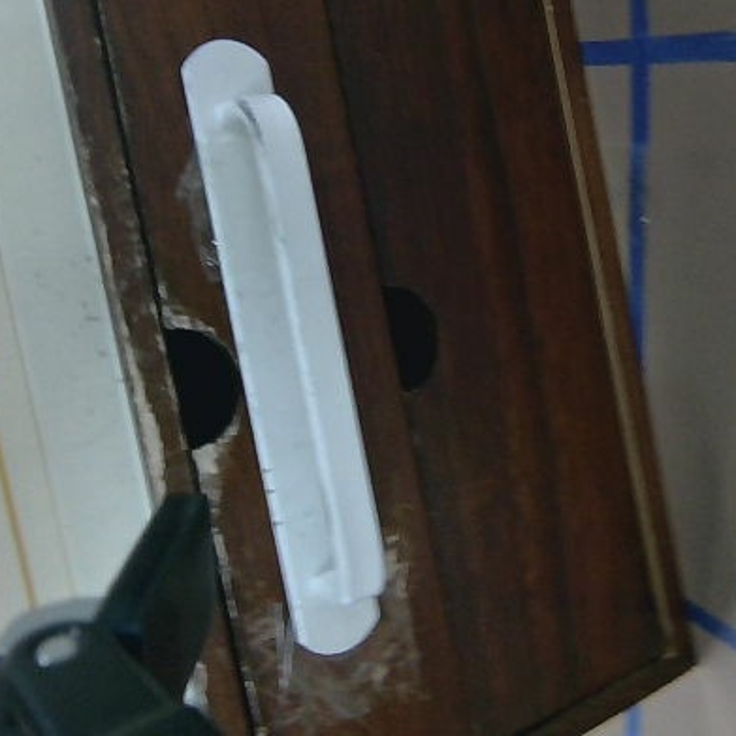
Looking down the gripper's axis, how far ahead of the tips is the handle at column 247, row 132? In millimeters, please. Approximately 132 mm.
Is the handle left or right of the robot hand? Left.
